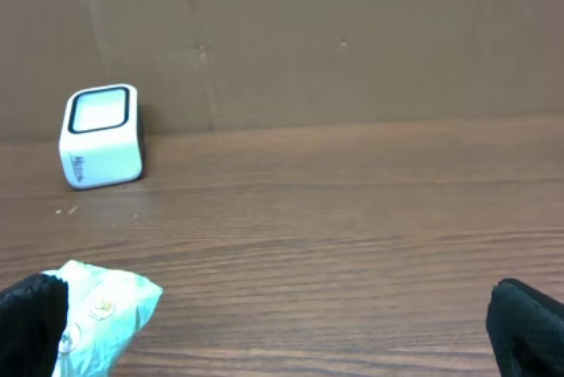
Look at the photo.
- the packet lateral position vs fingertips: left by 8.1 cm
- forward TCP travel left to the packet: 7.5 cm
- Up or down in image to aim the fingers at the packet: down
